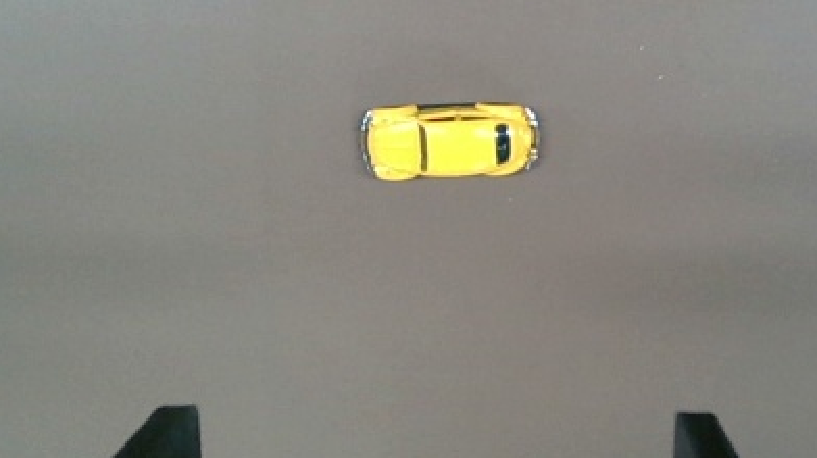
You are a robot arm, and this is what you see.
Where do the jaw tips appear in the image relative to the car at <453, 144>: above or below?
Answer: In the image, the jaw tips are below the car at <453, 144>.
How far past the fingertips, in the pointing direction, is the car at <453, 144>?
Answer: Approximately 0.338 meters.
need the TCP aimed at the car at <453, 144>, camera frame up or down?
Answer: Should be up.
